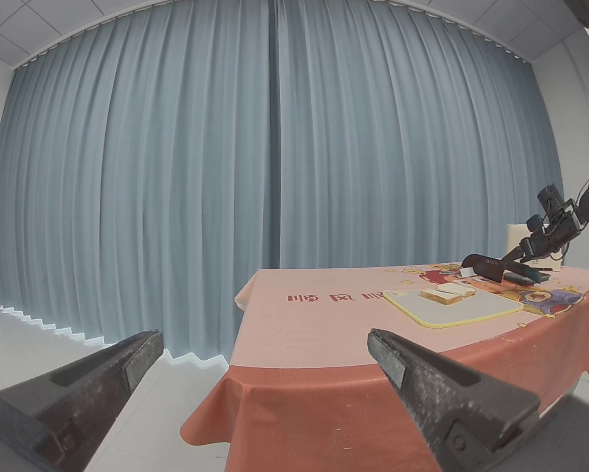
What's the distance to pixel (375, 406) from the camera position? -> 19.6 centimetres
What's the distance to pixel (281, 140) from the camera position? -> 120.5 centimetres
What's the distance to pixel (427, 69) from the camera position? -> 131.9 centimetres
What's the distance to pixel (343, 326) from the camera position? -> 33.7 centimetres
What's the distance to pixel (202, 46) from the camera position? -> 114.3 centimetres
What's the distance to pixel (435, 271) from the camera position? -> 72.4 centimetres
